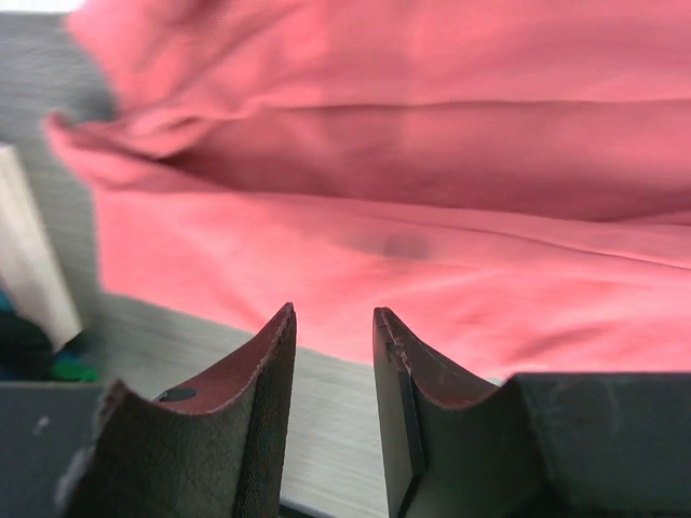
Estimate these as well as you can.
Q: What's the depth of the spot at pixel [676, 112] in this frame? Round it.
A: 5 in
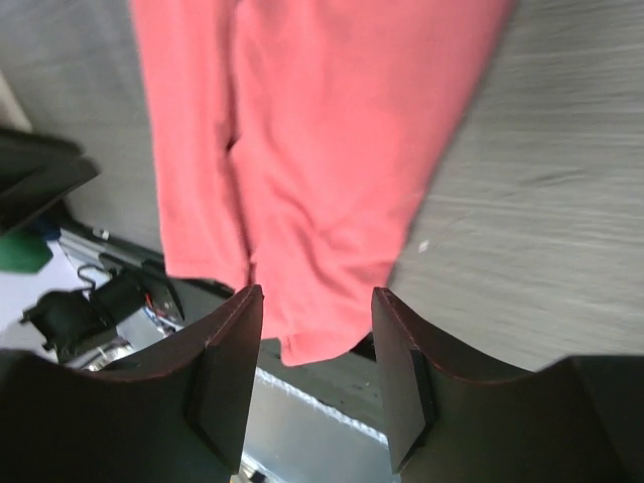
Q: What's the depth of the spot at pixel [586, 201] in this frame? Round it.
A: 7 in
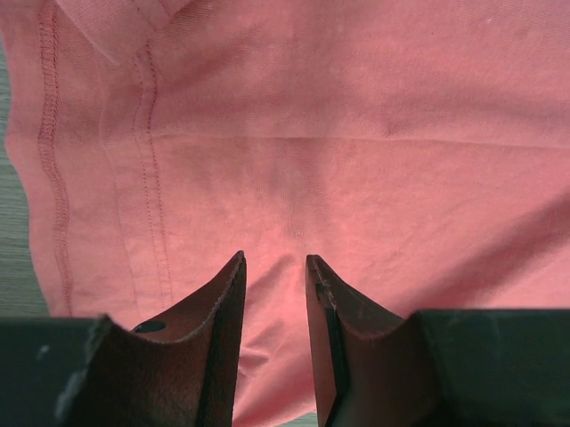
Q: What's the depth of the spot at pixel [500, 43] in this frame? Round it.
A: 6 in
